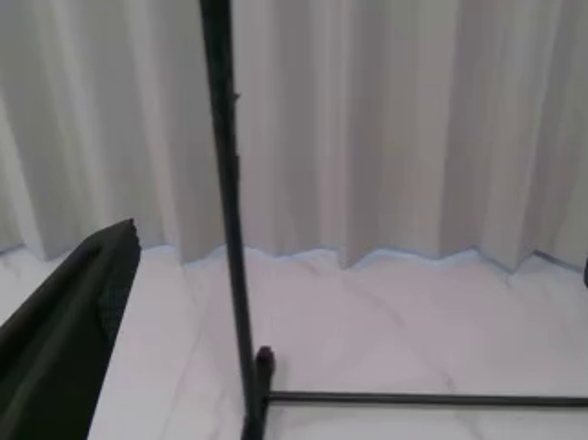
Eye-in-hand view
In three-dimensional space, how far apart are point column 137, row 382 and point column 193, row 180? 1.8 ft
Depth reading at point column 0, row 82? 4.6 ft
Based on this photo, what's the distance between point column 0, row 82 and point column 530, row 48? 3.9 ft
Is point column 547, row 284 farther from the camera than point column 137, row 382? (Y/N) Y
